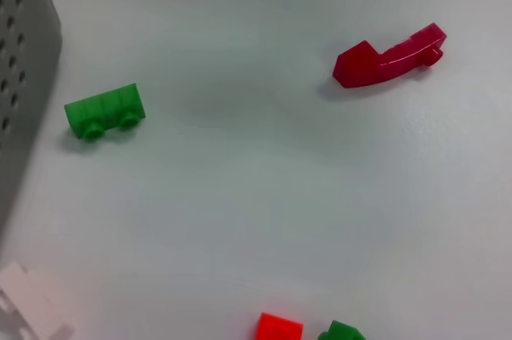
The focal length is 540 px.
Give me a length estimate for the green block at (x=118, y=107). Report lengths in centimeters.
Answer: approx. 3.1 cm
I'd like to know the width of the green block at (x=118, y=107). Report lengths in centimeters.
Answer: approx. 1.6 cm
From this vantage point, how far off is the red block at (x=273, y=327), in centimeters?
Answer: approx. 19.5 cm
